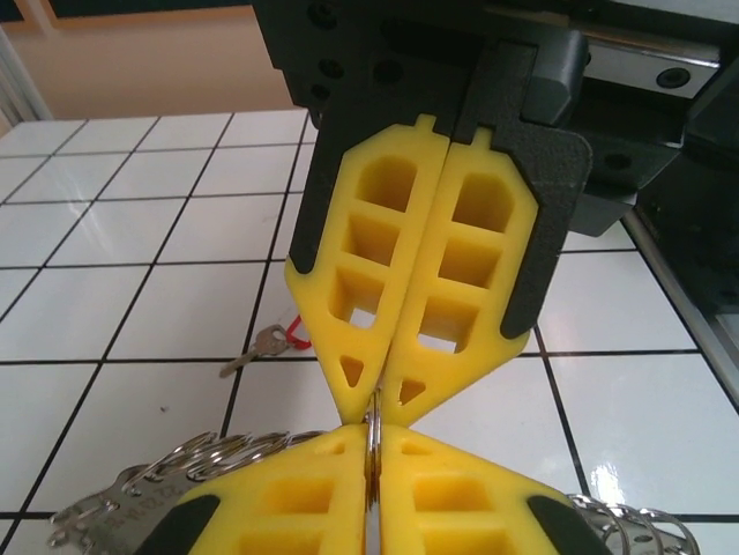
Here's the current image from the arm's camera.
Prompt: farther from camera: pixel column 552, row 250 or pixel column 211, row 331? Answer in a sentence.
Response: Of the pair pixel column 552, row 250 and pixel column 211, row 331, the one farther out is pixel column 211, row 331.

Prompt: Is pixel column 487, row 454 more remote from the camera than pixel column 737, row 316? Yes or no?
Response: no

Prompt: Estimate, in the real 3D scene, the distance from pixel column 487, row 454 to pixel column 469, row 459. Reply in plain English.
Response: Straight-line distance, pixel column 487, row 454 to pixel column 469, row 459: 19.7 cm.

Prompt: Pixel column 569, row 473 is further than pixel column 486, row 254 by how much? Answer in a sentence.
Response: The difference in camera distance, pixel column 569, row 473 minus pixel column 486, row 254, is 15.1 cm.

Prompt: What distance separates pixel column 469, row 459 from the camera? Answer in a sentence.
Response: The distance from the camera to pixel column 469, row 459 is 7.5 cm.

